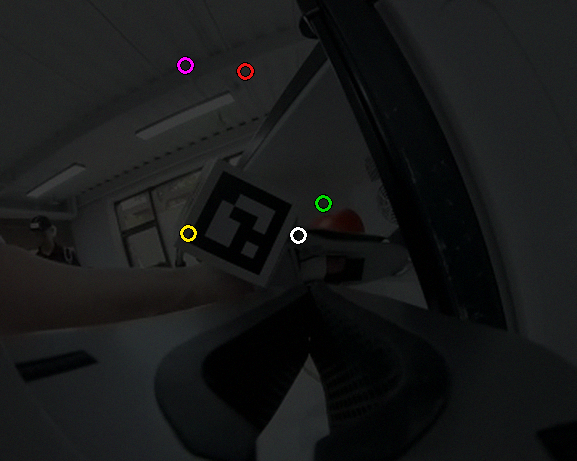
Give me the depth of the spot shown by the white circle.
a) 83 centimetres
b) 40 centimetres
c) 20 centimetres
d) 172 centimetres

c)

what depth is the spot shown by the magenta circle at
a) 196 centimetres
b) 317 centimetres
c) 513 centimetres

a)

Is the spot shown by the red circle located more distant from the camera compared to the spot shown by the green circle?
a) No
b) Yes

b)

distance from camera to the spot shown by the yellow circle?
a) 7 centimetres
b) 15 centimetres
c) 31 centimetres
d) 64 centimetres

b)

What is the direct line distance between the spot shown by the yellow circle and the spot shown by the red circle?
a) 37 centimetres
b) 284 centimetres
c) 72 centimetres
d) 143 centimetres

b)

